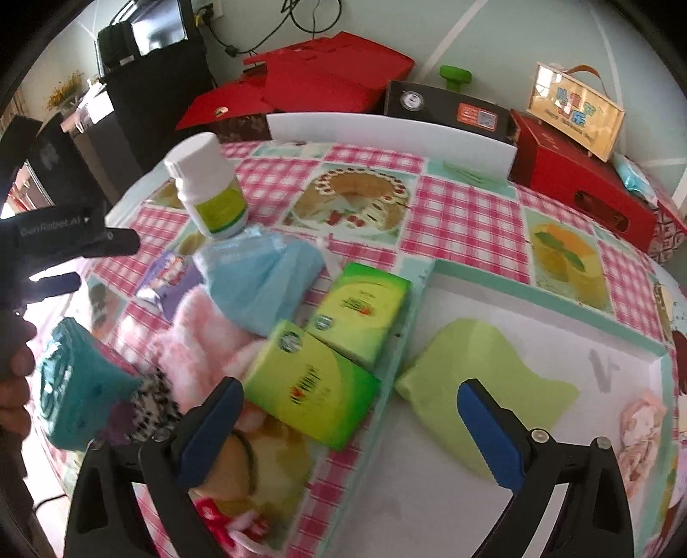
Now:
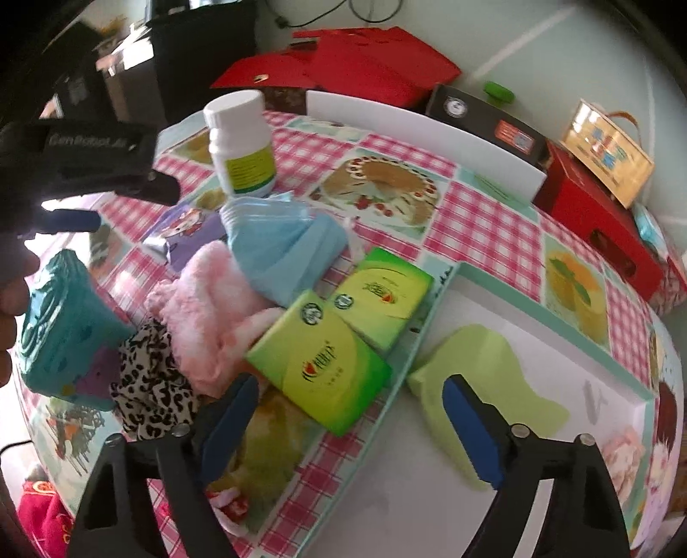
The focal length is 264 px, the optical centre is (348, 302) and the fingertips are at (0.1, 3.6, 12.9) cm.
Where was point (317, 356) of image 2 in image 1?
[302, 380]
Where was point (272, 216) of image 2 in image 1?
[246, 253]
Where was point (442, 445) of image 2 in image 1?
[442, 443]
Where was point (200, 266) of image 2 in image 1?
[185, 314]
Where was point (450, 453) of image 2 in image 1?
[452, 450]
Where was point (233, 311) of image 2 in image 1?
[222, 351]
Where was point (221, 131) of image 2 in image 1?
[185, 180]
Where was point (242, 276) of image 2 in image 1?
[225, 317]
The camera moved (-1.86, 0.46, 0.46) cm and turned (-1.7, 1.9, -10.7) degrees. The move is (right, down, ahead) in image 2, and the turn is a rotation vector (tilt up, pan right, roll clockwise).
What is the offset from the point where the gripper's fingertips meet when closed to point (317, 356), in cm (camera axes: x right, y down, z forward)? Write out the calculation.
Same point in image 1: (302, 380)
Lens distortion: small
Without the rotation = (302, 380) rotated by (1.7, -1.9, 10.7) degrees = (280, 361)
Parallax in x = 280 − 317 = -37 px
Pixels from centre = 280 − 348 = -68 px
Depth = (focal length × move right − pixels from centre × move ahead) ÷ parallax = (264 × (-1.86) − (-68) × 0.46) ÷ (-37) = (-491.04 − (-31.28)) ÷ (-37) = -459.76 ÷ (-37) = 12.4 cm
Right of the camera = (x − centre x) × depth ÷ focal length = (317 − 348) × 12.4 ÷ 264 = -1.5 cm
Down from the camera = (y − centre y) × depth ÷ focal length = (356 − 302) × 12.4 ÷ 264 = 2.5 cm
From the fingertips = (right, down, depth) − fingertips = (-1.5, 2.5, 12.4) − (0.1, 3.6, 12.9) = (-1.6, -1.1, -0.5) cm
Between the fingers? maybe
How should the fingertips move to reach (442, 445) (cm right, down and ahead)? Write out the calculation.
Same point in image 1: (442, 443)
Lens distortion: too large to triangulate
Depth by eye ≈ 12.6 cm
Right of the camera ≈ 5.3 cm
Down from the camera ≈ 8.0 cm
From the fingertips = (right, down, depth) − fingertips = (5.3, 8.0, 12.6) − (0.1, 3.6, 12.9) = (5.2, 4.4, -0.3) cm
Between the fingers? no
